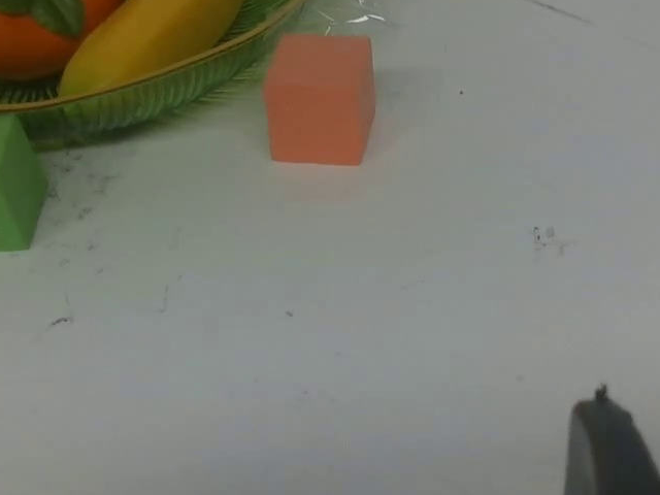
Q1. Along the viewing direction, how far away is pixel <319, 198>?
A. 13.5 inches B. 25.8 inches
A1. A

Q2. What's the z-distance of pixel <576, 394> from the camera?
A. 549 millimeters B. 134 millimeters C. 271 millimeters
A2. C

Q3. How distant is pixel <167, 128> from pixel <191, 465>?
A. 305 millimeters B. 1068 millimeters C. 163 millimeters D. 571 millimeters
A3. C

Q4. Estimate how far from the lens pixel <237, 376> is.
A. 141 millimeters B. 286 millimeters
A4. B

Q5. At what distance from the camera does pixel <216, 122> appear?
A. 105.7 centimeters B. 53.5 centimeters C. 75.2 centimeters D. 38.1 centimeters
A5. D

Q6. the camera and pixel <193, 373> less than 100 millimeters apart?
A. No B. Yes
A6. A

